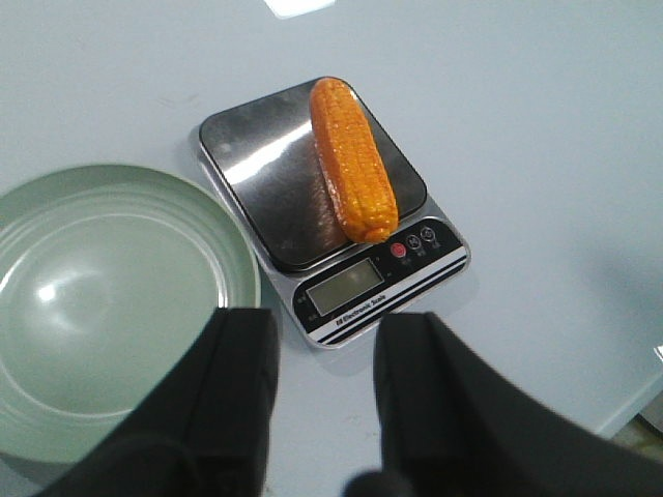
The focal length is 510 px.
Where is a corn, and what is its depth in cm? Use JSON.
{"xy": [359, 191], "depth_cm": 33.2}
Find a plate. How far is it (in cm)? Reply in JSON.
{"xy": [120, 256], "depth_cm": 35.5}
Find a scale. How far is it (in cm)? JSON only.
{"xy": [337, 284], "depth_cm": 35.6}
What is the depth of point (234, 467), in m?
0.072
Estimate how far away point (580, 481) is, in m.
0.060
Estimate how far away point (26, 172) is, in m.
0.381
